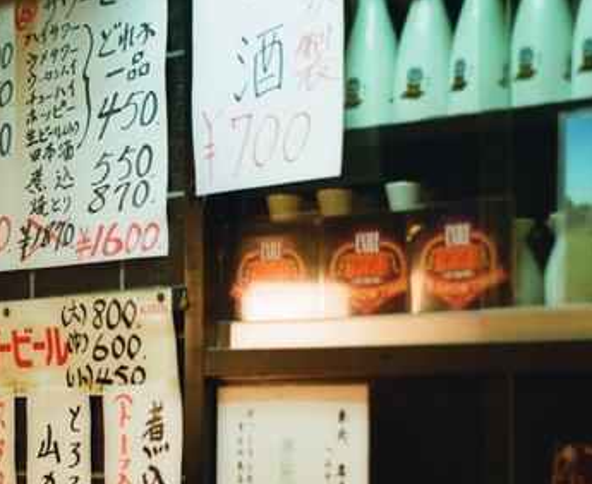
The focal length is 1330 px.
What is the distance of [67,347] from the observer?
145 inches

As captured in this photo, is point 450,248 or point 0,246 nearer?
point 450,248

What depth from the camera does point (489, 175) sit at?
315cm

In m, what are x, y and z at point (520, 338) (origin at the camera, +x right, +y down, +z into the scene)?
(0.50, 0.22, 3.02)

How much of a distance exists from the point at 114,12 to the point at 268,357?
108 cm

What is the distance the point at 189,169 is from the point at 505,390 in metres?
1.01

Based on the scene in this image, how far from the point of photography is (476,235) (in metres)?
3.17

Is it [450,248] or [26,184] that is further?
[26,184]

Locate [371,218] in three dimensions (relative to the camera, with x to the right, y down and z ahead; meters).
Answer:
(0.18, -0.06, 3.33)

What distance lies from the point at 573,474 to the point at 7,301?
165 cm

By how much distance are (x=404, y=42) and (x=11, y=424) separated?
1550 millimetres

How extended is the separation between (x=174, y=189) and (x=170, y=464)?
28.6 inches

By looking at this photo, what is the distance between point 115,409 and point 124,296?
31 centimetres

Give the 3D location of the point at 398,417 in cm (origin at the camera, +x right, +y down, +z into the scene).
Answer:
(27, 46, 351)

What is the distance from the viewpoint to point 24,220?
380 centimetres

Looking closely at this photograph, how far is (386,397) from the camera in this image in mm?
3440

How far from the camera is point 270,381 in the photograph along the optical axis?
340 cm

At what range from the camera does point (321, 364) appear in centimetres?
328

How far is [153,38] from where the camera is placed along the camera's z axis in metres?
3.61

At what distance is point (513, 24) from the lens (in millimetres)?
3231
